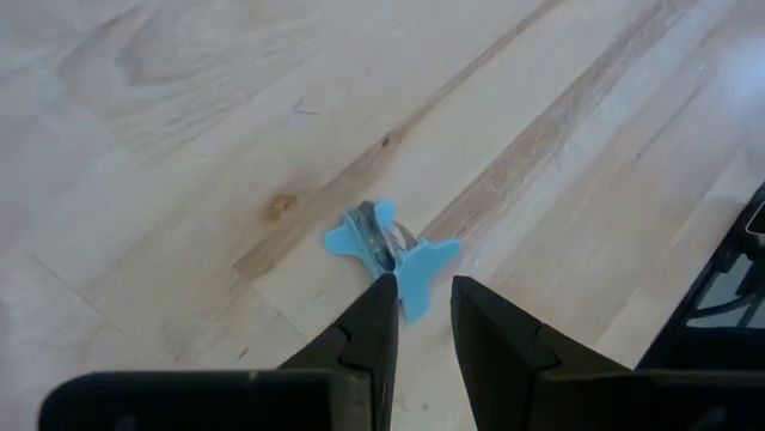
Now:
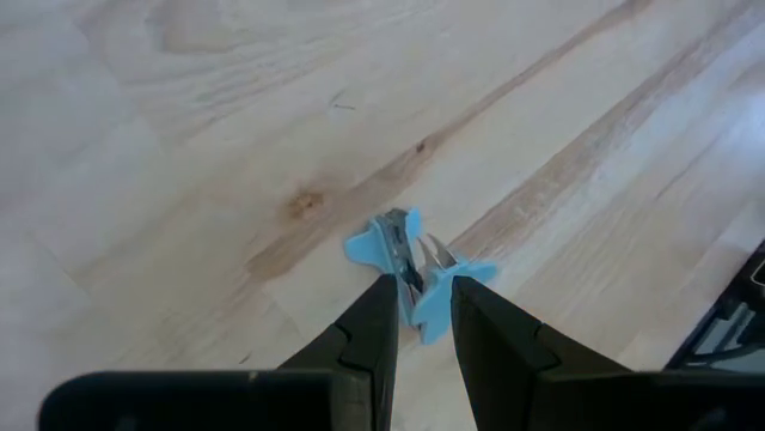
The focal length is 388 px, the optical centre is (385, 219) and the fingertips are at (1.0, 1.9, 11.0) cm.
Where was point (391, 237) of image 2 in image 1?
[366, 228]
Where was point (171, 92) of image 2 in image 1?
[144, 121]
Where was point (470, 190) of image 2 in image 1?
[439, 176]
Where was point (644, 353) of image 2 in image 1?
[641, 315]
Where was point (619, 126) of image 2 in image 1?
[585, 96]
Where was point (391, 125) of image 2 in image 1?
[354, 124]
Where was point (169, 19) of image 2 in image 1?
[134, 56]
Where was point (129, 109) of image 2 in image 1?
[109, 142]
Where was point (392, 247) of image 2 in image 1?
[369, 237]
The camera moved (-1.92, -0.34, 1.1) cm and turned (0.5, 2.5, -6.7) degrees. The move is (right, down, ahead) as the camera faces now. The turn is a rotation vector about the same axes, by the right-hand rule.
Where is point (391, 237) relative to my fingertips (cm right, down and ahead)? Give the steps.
Match in image 1: (366, 228)
Lens distortion: small
Corrected for the turn = (366, 228) rotated by (-0.5, -2.5, 6.7) degrees = (348, 228)
Shift in x = 348 - 391 = -43 px
Pixels from centre = 348 - 385 = -37 px
Depth = (focal length · move right - pixels from centre · move ahead) / shift = (388 · (-1.92) - (-37) · 1.1) / (-43) = (-744.96 - (-40.7)) / (-43) = -704.26 / (-43) = 16.4 cm
Right of the camera = (x - centre x) · depth / focal length = (391 - 385) · 16.4 / 388 = 0.3 cm
Down from the camera = (y - centre y) · depth / focal length = (237 - 219) · 16.4 / 388 = 0.8 cm
From the fingertips = (right, down, depth) - fingertips = (0.3, 0.8, 16.4) - (1.0, 1.9, 11.0) = (-0.7, -1.1, 5.4) cm
Between the fingers? no
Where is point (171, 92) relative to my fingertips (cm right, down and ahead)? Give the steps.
Match in image 1: (144, 121)
Lens distortion: small
Corrected for the turn = (144, 121) rotated by (-0.5, -2.5, 6.7) degrees = (134, 93)
Shift in x = 134 - 171 = -37 px
Pixels from centre = 134 - 385 = -251 px
Depth = (focal length · move right - pixels from centre · move ahead) / shift = (388 · (-1.92) - (-251) · 1.1) / (-37) = (-744.96 - (-276.1)) / (-37) = -468.86 / (-37) = 12.7 cm
Right of the camera = (x - centre x) · depth / focal length = (171 - 385) · 12.7 / 388 = -7.0 cm
Down from the camera = (y - centre y) · depth / focal length = (92 - 219) · 12.7 / 388 = -4.2 cm
From the fingertips = (right, down, depth) - fingertips = (-7.0, -4.2, 12.7) - (1.0, 1.9, 11.0) = (-8.0, -6.1, 1.7) cm
Between the fingers? no
